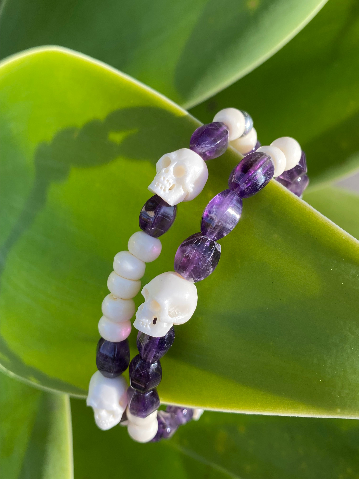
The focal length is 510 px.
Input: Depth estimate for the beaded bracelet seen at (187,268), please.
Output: 9.3 cm
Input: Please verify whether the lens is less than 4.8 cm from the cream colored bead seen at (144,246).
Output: no
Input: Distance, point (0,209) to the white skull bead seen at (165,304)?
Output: 4.5 cm
